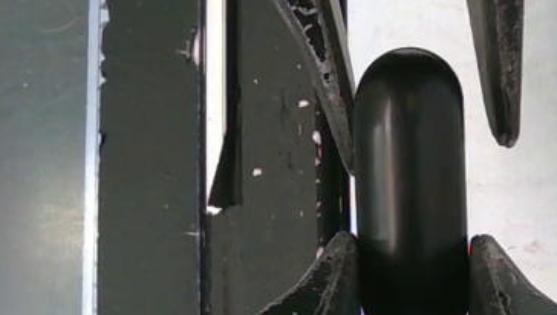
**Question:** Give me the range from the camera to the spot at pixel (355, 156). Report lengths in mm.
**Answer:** ~143 millimetres

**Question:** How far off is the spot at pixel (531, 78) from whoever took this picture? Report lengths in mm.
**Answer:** ~266 millimetres

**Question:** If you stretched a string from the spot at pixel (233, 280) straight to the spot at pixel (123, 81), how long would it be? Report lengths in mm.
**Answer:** ~118 millimetres

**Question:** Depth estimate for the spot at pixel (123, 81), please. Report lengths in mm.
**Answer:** ~357 millimetres

